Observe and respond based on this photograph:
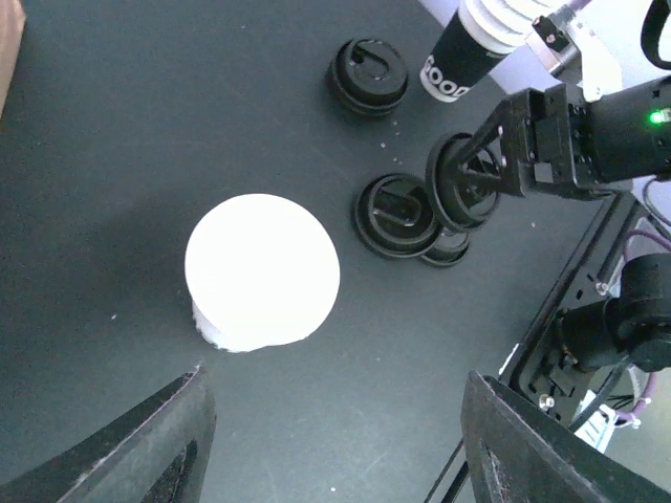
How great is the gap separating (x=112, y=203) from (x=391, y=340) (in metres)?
0.258

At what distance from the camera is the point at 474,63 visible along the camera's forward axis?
1.516 feet

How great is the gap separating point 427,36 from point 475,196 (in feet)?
1.150

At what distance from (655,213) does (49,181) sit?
0.751 meters

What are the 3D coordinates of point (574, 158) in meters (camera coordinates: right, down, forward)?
(0.147, -0.059, 0.253)

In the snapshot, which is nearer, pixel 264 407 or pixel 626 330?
pixel 264 407

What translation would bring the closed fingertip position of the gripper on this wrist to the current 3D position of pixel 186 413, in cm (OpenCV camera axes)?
(-3.0, -0.2, -1.7)

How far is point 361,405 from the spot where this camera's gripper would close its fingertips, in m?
0.258

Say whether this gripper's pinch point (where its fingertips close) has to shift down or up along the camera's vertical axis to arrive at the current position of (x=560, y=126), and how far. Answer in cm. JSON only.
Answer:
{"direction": "up", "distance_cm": 11.2}

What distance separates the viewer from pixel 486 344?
40.9 cm

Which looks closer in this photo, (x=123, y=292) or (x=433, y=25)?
(x=123, y=292)

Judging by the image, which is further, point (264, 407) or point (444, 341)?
point (444, 341)

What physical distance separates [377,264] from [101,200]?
241 millimetres

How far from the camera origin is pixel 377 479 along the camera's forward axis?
31.9cm

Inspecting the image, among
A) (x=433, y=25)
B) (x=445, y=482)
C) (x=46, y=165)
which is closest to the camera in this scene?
(x=46, y=165)

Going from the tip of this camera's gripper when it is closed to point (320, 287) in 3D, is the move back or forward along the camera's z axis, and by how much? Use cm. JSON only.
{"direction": "forward", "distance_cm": 14.2}

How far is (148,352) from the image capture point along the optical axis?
29.1cm

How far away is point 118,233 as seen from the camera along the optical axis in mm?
314

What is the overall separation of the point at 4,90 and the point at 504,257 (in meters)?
0.488

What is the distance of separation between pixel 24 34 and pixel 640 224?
761 millimetres

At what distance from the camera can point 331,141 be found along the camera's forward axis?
1.405 feet

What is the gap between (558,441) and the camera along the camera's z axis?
0.061 m

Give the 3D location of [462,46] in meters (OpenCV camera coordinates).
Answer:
(0.140, -0.231, 0.454)

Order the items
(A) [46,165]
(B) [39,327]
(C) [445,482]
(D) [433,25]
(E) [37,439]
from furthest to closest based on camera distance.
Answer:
(D) [433,25] > (C) [445,482] > (A) [46,165] > (B) [39,327] > (E) [37,439]

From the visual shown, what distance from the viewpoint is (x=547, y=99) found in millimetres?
257

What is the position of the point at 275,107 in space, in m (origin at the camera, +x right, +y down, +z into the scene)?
(-0.063, -0.150, 0.418)

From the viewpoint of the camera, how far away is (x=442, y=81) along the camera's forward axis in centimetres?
49.9
